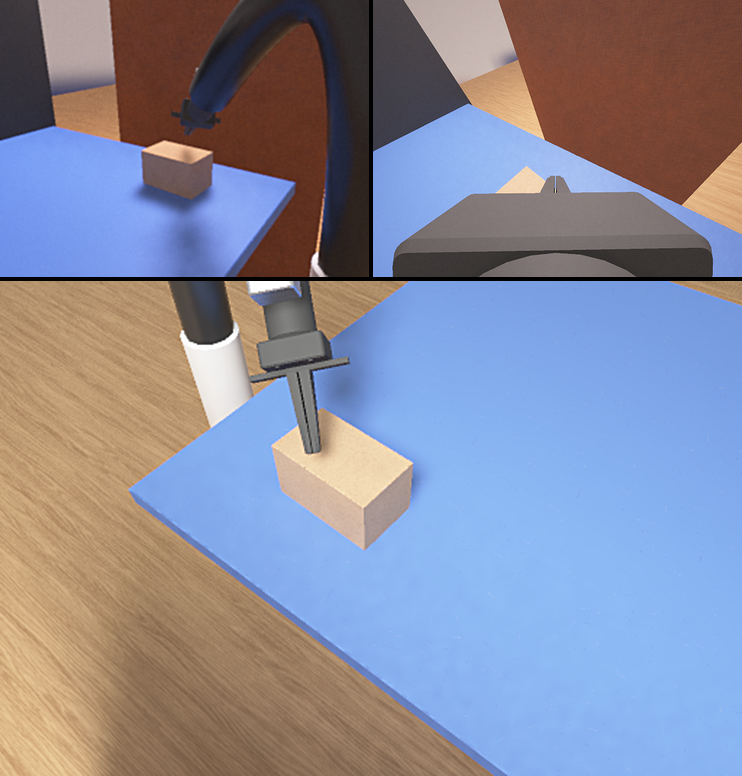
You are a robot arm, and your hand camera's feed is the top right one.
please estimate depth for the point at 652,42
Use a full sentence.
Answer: The point at 652,42 appears at a camera distance of 38.6 cm.
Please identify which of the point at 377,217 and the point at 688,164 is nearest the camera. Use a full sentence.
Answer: Of the point at 377,217 and the point at 688,164, the lower depth value goes to the point at 377,217.
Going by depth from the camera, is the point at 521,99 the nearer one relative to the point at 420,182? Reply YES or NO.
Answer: NO
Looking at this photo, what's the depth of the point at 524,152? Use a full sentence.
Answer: The point at 524,152 has a depth from the camera of 34.4 cm.
